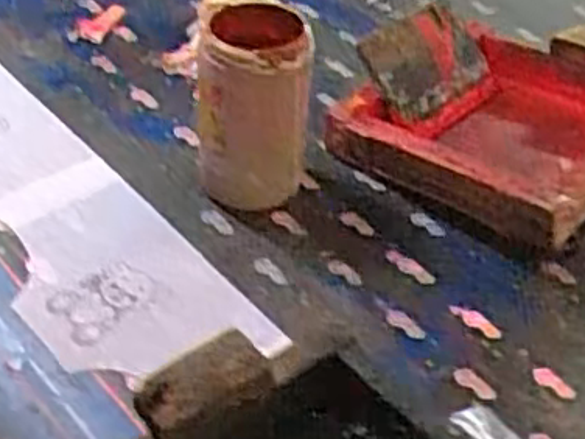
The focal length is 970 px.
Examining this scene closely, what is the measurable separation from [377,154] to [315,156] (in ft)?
0.27

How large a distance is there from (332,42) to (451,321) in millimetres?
413

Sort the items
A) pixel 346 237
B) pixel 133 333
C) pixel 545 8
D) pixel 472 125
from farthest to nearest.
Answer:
pixel 545 8 → pixel 472 125 → pixel 346 237 → pixel 133 333

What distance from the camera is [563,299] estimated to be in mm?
827

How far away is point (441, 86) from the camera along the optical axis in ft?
3.10

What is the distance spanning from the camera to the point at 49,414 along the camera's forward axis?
0.71 metres

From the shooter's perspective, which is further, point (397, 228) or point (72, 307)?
point (397, 228)

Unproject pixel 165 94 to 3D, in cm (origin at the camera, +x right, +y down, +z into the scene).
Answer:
(-12.6, -12.4, 97.1)

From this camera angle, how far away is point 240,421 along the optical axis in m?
0.66

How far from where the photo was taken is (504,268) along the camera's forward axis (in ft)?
2.79

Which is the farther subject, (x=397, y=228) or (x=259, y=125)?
(x=397, y=228)

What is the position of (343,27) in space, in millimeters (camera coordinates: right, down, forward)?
(57, -216, 1095)

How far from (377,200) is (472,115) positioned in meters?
0.14

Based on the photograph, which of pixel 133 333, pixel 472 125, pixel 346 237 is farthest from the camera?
pixel 472 125

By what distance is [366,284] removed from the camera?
81.2 cm

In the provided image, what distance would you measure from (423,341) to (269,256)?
152 millimetres

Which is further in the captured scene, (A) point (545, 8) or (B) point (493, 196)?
(A) point (545, 8)

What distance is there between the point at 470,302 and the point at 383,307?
0.09 m

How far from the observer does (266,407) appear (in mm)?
669

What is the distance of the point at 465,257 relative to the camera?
0.87 m

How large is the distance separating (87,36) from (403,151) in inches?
14.52

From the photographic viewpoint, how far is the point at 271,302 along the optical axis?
78.6cm

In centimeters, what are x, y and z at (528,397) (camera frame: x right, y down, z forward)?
(18.2, 13.7, 74.5)
